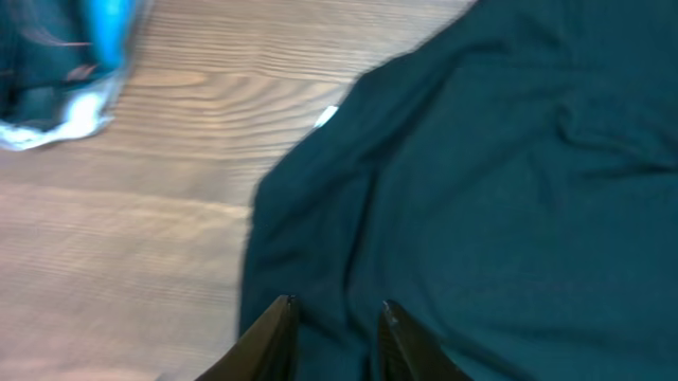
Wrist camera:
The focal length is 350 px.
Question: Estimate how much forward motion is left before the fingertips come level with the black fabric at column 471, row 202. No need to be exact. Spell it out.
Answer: two hundred eight millimetres

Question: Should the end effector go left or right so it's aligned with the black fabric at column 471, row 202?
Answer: right

